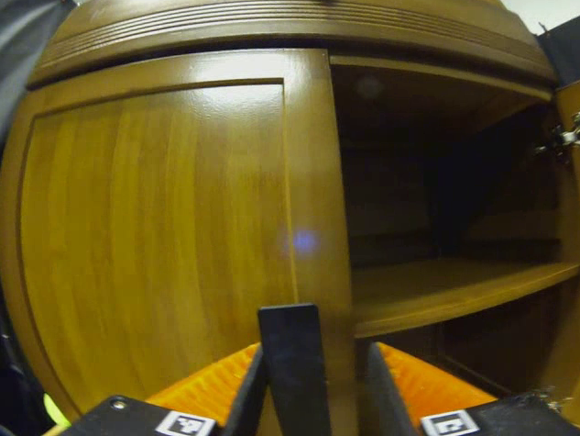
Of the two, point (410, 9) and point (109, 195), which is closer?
point (109, 195)

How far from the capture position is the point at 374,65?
0.180 m

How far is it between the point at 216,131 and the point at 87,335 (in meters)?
0.176

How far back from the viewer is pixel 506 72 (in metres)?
0.183

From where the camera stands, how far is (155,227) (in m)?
0.159

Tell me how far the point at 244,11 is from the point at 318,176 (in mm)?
161

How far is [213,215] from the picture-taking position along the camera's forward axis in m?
0.162

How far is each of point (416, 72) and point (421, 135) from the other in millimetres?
222

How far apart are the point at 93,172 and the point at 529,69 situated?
378 millimetres

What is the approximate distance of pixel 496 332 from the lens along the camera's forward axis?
0.332m

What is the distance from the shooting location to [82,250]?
0.505 feet

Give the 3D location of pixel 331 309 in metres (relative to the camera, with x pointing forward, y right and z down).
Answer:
(0.158, 0.022, 0.059)

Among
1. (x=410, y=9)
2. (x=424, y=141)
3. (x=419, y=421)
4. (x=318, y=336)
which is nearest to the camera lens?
(x=419, y=421)

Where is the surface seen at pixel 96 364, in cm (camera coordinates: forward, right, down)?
(14.7, -13.8, 11.5)

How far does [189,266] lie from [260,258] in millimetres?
42

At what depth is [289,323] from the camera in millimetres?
117

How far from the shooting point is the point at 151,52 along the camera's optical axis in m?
0.165

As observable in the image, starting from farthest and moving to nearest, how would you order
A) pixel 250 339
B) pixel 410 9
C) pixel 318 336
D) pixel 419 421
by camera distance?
1. pixel 410 9
2. pixel 250 339
3. pixel 318 336
4. pixel 419 421

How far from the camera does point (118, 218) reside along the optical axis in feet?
0.517

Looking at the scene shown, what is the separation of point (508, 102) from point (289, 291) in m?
0.294

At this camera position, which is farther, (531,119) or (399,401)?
(531,119)

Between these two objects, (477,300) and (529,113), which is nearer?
(477,300)

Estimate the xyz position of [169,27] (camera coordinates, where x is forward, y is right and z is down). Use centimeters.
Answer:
(16.5, -9.8, -16.2)
